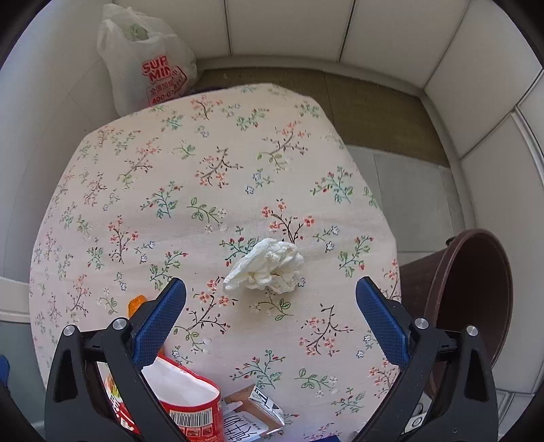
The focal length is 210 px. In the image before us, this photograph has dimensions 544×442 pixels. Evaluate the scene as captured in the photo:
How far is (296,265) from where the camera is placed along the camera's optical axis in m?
0.18

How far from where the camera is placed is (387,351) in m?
0.06

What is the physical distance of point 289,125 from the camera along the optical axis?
258 millimetres

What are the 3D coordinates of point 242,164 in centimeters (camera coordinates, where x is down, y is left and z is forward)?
(-6.7, 3.5, 23.7)

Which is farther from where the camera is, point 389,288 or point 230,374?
point 389,288

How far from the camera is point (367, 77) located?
0.64m

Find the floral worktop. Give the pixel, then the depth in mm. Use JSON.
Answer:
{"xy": [211, 204], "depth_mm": 220}

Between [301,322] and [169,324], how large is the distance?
13.8 cm

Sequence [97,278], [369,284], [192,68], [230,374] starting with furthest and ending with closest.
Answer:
1. [192,68]
2. [97,278]
3. [230,374]
4. [369,284]

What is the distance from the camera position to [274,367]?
17.1cm

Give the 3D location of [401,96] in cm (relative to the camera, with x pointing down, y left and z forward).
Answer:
(-54.7, -55.9, 66.0)

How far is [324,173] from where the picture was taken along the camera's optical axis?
23.5 cm

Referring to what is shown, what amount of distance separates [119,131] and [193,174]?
0.638ft

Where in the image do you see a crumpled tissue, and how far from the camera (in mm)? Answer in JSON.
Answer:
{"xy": [267, 265], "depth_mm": 161}

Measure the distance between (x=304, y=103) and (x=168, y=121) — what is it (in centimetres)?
20.6

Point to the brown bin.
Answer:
[476,306]

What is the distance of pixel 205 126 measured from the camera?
0.836 feet

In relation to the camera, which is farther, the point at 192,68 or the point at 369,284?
the point at 192,68

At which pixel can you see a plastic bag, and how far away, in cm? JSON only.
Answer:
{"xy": [150, 61], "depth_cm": 40.0}

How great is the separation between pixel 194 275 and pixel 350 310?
0.534ft

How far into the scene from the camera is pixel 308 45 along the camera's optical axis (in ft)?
1.75
